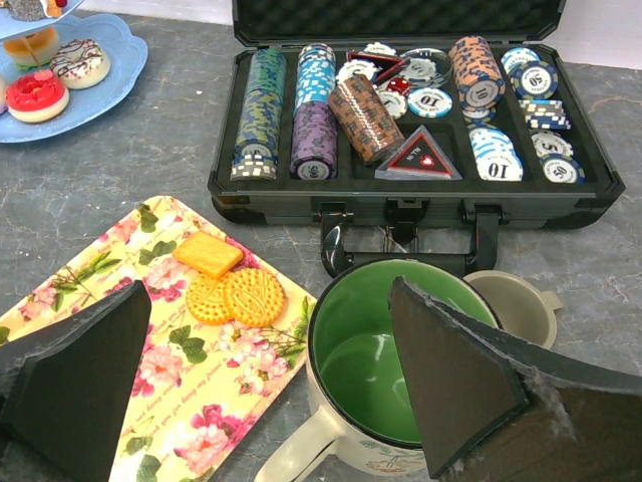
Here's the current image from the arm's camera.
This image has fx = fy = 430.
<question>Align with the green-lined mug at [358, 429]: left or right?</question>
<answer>right</answer>
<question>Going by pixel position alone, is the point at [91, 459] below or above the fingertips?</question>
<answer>below</answer>
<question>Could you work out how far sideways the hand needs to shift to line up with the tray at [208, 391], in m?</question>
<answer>0.046 metres left</answer>
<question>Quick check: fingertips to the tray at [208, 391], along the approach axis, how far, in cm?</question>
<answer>~3.5 centimetres</answer>
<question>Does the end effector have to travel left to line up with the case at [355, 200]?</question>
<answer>no</answer>
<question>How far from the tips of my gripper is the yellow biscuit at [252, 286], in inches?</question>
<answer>~7.6 inches</answer>
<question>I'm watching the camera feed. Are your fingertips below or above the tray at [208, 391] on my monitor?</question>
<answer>above</answer>
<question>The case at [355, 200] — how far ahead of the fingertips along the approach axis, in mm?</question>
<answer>~168 millimetres</answer>
